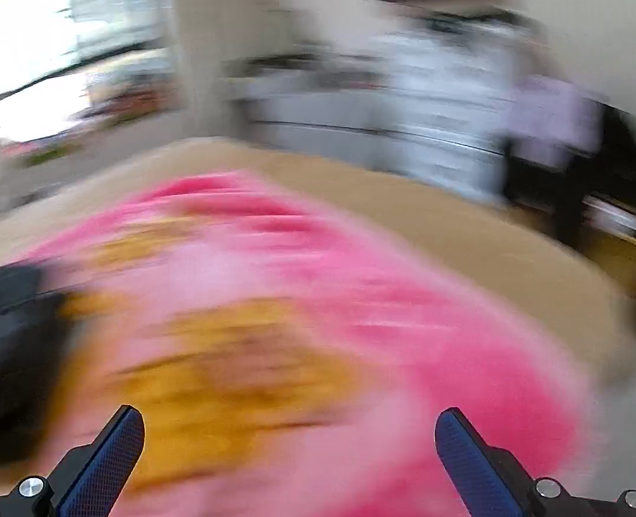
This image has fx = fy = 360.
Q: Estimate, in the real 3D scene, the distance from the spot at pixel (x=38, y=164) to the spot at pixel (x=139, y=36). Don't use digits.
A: one hundred sixty-one centimetres
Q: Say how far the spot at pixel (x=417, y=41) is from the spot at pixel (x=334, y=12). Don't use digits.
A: one hundred two centimetres
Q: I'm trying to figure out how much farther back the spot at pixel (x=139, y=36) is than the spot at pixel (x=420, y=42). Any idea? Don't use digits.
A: one hundred fifty-eight centimetres
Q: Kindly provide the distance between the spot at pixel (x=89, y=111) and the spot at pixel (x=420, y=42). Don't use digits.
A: two hundred sixty-two centimetres
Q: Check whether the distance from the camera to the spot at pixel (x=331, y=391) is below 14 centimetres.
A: nope
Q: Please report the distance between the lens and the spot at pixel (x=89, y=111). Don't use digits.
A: two hundred forty-one centimetres
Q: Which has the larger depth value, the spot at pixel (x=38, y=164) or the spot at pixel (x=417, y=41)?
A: the spot at pixel (x=38, y=164)
